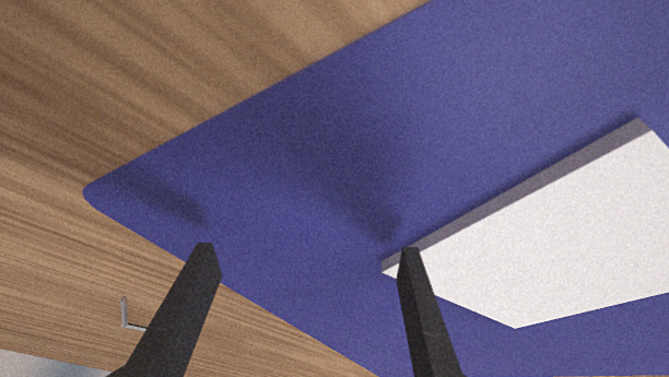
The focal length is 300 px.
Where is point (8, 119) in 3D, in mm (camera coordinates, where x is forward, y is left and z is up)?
(93, 103, 22)

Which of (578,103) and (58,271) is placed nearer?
(578,103)

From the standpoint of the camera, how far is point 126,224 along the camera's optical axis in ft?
0.432

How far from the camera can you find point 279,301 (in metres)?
0.182

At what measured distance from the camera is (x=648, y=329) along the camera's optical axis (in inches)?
6.62

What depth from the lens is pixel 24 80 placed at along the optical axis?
0.082 metres

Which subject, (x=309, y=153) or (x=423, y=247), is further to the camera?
(x=423, y=247)

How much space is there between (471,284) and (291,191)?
0.302 feet

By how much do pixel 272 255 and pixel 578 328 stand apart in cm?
18.1

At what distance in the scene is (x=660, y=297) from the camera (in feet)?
0.462

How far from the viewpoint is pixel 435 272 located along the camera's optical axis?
0.425ft

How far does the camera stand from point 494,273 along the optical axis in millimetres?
126

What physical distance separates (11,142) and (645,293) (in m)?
0.250

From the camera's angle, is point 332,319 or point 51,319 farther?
point 51,319

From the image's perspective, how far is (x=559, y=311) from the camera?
0.487 feet

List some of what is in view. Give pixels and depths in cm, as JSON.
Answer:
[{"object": "tile", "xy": [566, 236], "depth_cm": 10.4}, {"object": "hex key", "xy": [125, 317], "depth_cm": 22.6}]

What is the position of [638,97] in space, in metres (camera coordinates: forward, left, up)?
(0.071, -0.072, 0.021)

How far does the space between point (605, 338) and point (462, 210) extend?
16.3cm
